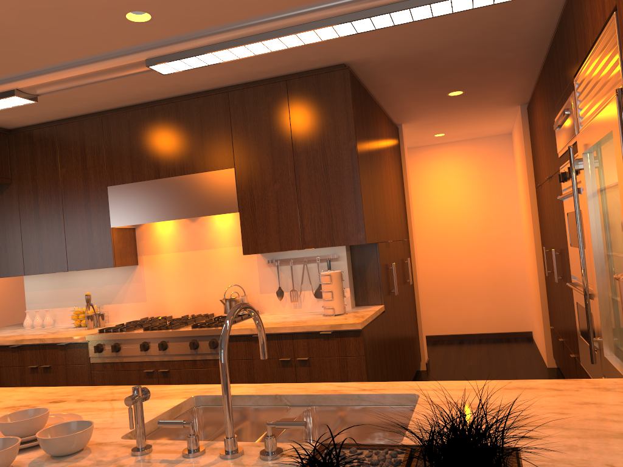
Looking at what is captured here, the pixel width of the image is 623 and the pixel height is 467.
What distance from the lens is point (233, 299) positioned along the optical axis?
12.8 ft

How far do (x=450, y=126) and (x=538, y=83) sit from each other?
177 cm

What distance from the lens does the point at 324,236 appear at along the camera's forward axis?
3.62 meters

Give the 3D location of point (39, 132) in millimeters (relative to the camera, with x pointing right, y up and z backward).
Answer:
(-2183, 809, -4336)

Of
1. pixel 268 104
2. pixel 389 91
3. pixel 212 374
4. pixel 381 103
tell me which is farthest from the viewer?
pixel 381 103

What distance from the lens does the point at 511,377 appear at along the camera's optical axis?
16.5 ft

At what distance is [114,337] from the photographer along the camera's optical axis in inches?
145

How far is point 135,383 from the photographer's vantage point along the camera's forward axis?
12.0 feet

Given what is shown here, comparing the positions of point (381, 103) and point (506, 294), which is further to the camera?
point (506, 294)

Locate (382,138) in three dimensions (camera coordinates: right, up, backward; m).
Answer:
(0.61, 0.81, -4.62)

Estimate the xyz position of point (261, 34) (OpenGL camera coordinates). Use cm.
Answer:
(-11, 42, -115)

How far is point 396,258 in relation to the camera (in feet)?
15.4

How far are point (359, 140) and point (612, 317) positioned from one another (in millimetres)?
1871

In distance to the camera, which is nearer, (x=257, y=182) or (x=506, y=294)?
(x=257, y=182)

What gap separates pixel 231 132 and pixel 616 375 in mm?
2750

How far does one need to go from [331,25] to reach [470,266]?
20.7ft

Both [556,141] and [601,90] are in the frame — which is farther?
[556,141]

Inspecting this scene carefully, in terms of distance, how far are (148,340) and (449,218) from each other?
4.62 m

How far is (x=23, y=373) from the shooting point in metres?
3.96

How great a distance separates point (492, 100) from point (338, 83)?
2.10m

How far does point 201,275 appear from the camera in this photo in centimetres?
424

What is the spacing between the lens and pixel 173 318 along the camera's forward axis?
4055mm

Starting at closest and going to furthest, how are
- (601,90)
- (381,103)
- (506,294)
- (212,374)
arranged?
1. (601,90)
2. (212,374)
3. (381,103)
4. (506,294)
